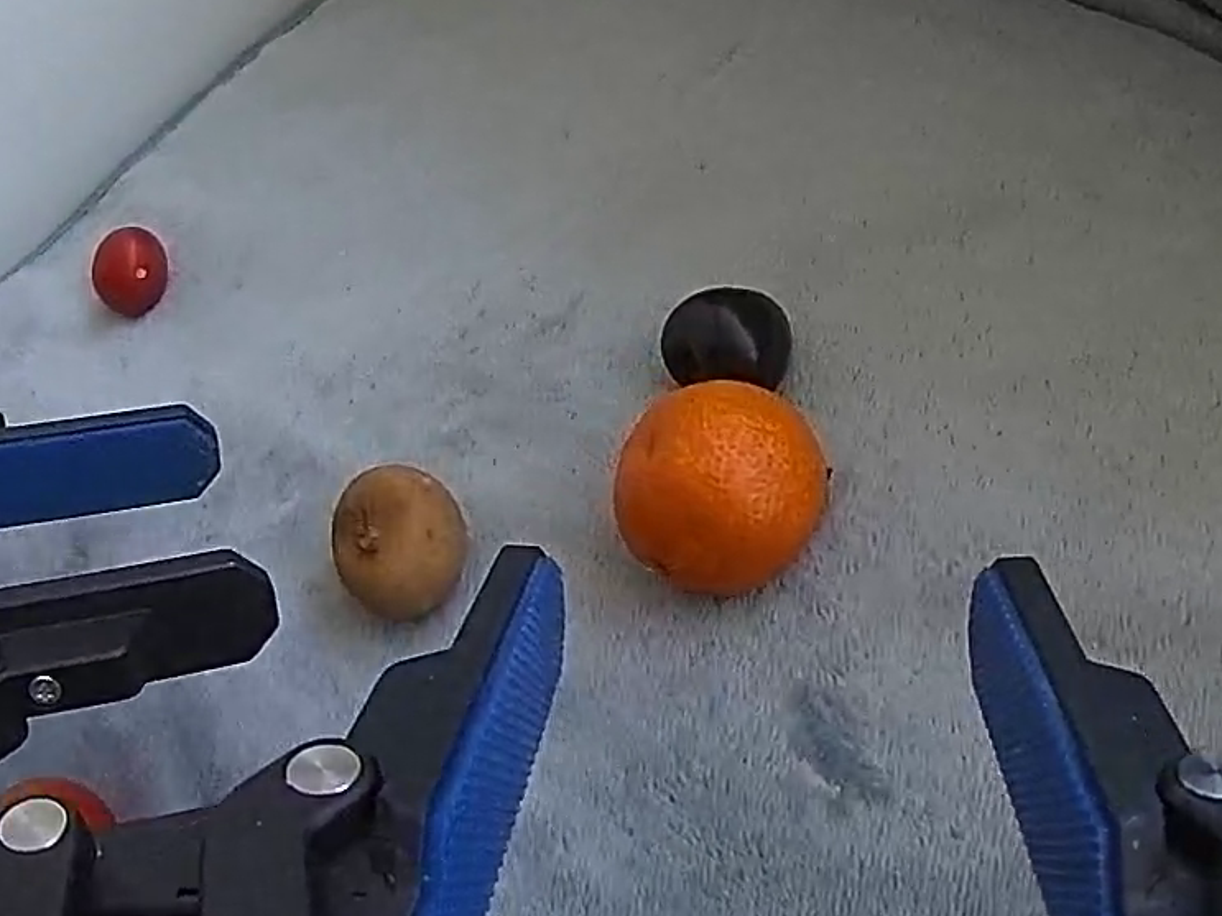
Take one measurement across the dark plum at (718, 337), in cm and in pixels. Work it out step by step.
Actual span ≈ 2.5 cm
Edges: (660, 334), (792, 341)
Apparent span = √((792 - 660)² + (341 - 334)²) = 132 px
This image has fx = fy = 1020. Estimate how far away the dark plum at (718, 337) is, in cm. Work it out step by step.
Depth = focal length × actual span / apparent span = 1020 × 2.5 / 132 = 19.3 cm
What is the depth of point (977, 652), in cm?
11.5
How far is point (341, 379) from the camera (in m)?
0.22
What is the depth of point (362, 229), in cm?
25.5
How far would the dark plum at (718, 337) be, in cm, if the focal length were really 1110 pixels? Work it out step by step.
Depth = focal length × actual span / apparent span = 1110 × 2.5 / 132 = 21.0 cm
